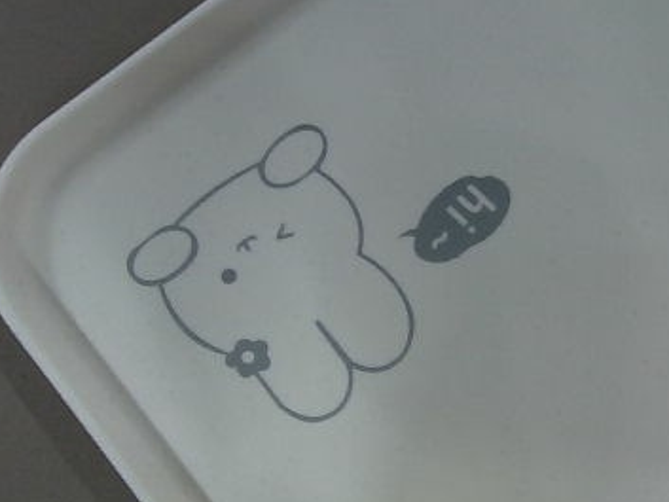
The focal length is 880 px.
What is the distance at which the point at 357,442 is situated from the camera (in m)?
0.217

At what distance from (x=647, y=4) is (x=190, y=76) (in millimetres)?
119

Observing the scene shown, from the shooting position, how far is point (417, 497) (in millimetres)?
217

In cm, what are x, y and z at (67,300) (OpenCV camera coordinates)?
(-6.6, 1.2, 21.2)

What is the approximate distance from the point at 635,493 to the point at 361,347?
7.6 cm

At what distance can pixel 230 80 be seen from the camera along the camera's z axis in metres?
0.223

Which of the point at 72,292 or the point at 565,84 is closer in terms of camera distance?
the point at 72,292

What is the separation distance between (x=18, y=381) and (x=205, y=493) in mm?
54

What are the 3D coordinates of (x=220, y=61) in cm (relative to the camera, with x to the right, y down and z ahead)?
(-2.9, -4.8, 22.3)

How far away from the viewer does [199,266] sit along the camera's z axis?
21.7 centimetres

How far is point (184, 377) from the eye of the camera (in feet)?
0.701

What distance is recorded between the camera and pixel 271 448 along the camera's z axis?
214 mm

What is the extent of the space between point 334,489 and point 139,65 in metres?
0.114

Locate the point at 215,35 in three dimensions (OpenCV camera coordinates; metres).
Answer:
(-0.030, -0.054, 0.219)

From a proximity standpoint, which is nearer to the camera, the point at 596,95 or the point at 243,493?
the point at 243,493

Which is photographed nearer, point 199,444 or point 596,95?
point 199,444

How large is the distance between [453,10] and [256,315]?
93 millimetres

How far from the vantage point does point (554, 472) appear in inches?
8.73

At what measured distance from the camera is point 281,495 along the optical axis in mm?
214

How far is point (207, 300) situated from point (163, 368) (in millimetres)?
20

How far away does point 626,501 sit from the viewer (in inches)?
8.78
